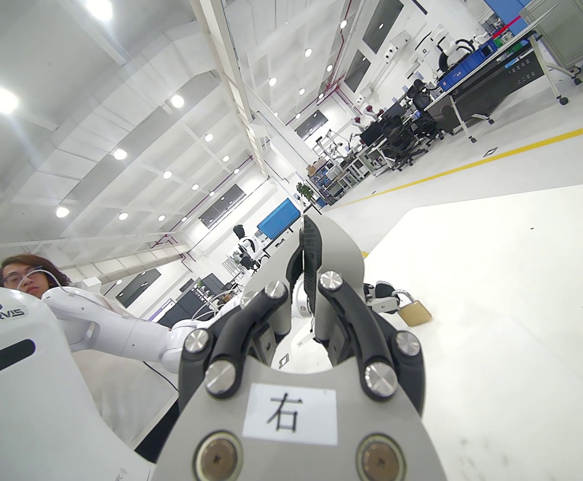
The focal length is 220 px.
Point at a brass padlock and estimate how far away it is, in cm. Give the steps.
Location: (413, 313)
Opposite edges: (400, 316), (418, 300)
Size in pixels = √((418 - 400)² + (316 - 300)²) = 24 px
Physical size ≈ 4.0 cm
Depth = focal length · physical size / size in pixels = 220 · 4.0 / 24 = 36.7 cm
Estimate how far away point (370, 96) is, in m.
6.565
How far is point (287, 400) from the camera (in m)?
0.064
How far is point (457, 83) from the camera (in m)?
2.730
